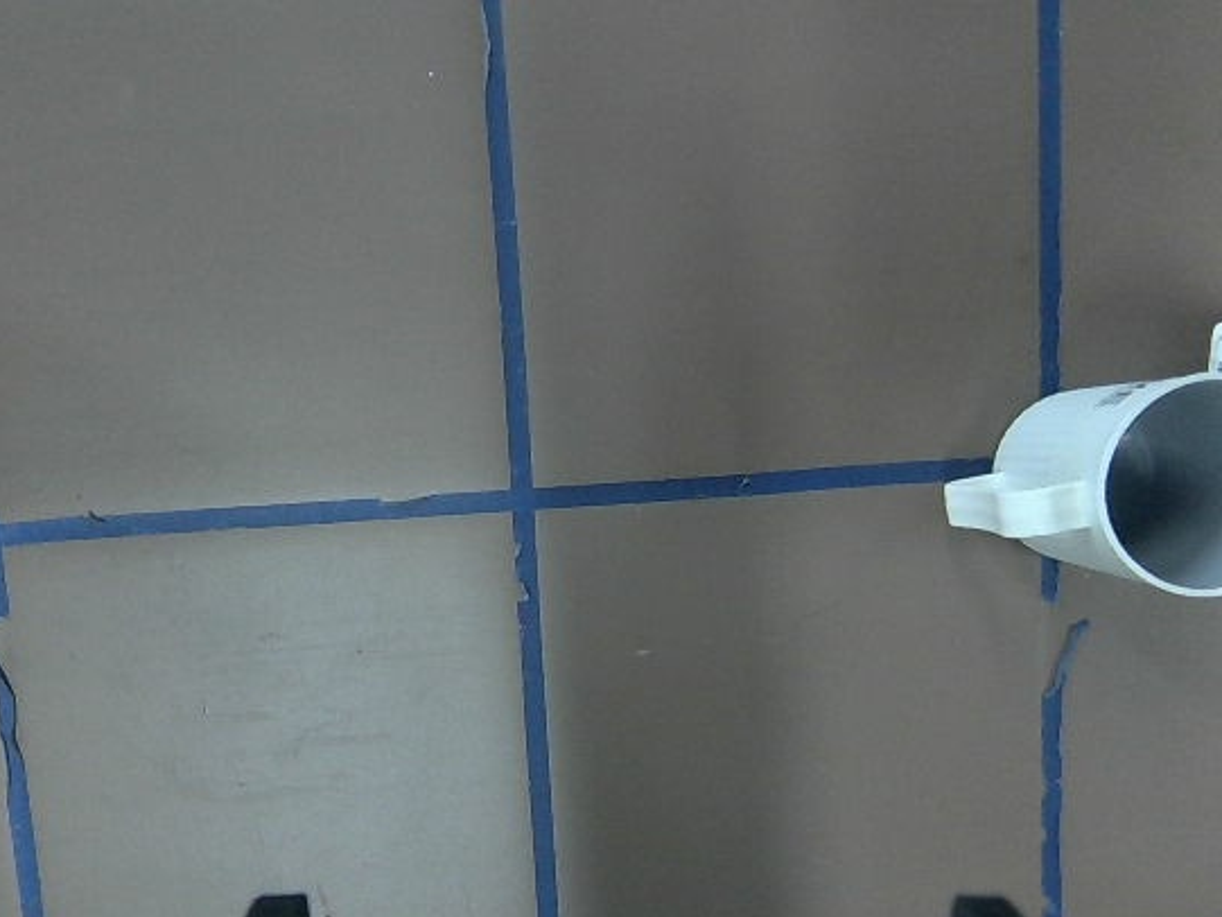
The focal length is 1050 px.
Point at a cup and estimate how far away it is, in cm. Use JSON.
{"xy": [1126, 479], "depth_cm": 47.6}
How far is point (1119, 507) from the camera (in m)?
0.478
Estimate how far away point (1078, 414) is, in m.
0.414
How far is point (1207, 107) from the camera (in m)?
0.459
